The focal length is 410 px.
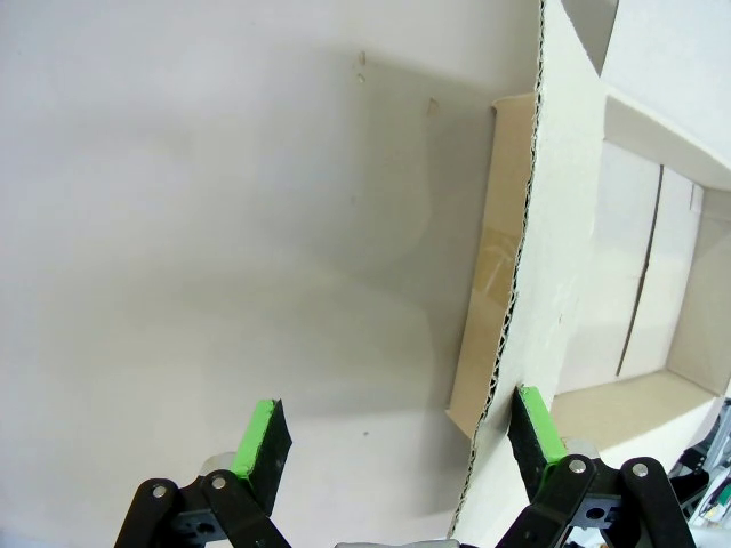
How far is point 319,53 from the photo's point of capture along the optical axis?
23.2 cm

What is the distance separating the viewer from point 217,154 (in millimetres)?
231

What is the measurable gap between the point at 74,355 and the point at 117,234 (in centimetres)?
9.1

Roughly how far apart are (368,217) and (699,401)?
433 mm

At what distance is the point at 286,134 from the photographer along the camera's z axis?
24.0 centimetres

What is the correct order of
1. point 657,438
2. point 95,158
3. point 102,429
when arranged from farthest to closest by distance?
point 657,438 > point 102,429 > point 95,158

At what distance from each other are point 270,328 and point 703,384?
51.0cm

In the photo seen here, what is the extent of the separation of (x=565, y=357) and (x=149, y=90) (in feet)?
1.331

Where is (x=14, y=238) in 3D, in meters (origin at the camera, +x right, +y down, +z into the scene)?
(-0.227, -0.027, 0.198)

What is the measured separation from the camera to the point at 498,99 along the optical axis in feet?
0.911

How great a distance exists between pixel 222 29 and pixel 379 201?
152mm

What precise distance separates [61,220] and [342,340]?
0.679ft

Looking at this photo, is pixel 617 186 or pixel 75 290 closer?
pixel 75 290

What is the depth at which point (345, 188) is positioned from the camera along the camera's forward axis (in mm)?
261

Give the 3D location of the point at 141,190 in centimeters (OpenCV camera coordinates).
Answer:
(-13.5, -5.4, 22.1)

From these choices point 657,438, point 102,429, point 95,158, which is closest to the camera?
point 95,158

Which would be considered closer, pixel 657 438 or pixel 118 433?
pixel 118 433

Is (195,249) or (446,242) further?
(446,242)

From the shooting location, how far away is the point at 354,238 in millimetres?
272

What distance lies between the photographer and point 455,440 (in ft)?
1.154

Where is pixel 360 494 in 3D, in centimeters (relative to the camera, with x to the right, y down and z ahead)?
(-0.5, 19.0, 33.5)

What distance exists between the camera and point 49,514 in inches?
9.71

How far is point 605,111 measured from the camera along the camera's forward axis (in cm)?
22.6
